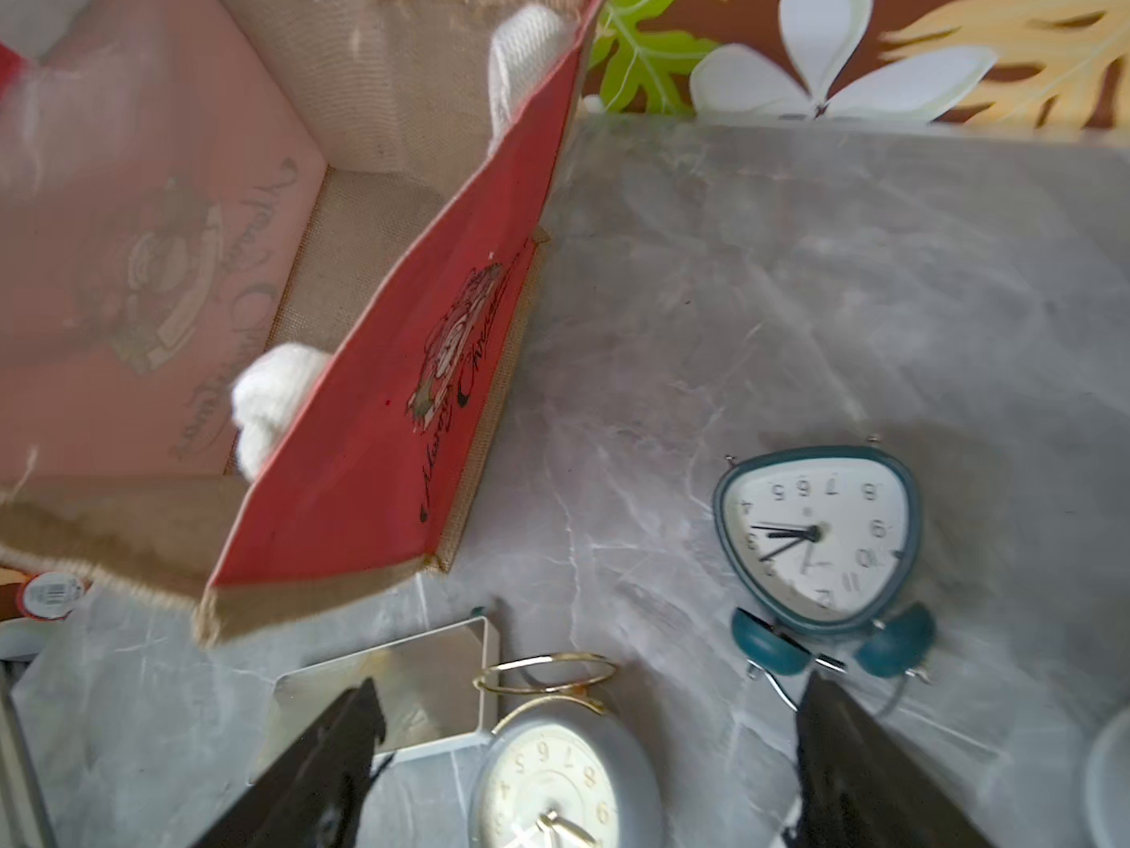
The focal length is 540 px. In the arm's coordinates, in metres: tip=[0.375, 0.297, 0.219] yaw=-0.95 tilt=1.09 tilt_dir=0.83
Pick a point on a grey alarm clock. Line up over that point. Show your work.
Grey alarm clock: pixel (558, 797)
Going straight down, the gripper lands at: (741, 769)
Error right in the image ≈ -0.074 m
Error up in the image ≈ -0.011 m
Image right, in the arm's axes = (cos(yaw), sin(yaw)) = (cos(-0.95), sin(-0.95)) = (0.582, -0.813)
Image up, in the arm's axes = (-sin(yaw), cos(yaw)) = (0.813, 0.582)
Move = error right * image right + error up * image up = -0.074 * (0.582, -0.813) + (-0.011) * (0.813, 0.582) = (-0.052, 0.054) m
New position = tip + move = (0.375, 0.297) + (-0.052, 0.054) = (0.323, 0.351) m
Distance to move = sqrt((-0.052)^2 + 0.054^2) = 0.075 m
Lined up already (within 0.02 m)? 0.075 >= 0.02, so no
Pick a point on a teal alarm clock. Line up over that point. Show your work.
Teal alarm clock: pixel (821, 538)
Going straight down, the gripper lands at: (741, 769)
Error right in the image ≈ 0.055 m
Error up in the image ≈ 0.081 m
Image right, in the arm's axes = (cos(yaw), sin(yaw)) = (cos(-0.95), sin(-0.95)) = (0.582, -0.813)
Image up, in the arm's axes = (-sin(yaw), cos(yaw)) = (0.813, 0.582)
Move = error right * image right + error up * image up = 0.055 * (0.582, -0.813) + 0.081 * (0.813, 0.582) = (0.098, 0.002) m
New position = tip + move = (0.375, 0.297) + (0.098, 0.002) = (0.473, 0.299) m
Distance to move = sqrt(0.098^2 + 0.002^2) = 0.098 m
Lined up already (within 0.02 m)? 0.098 >= 0.02, so no
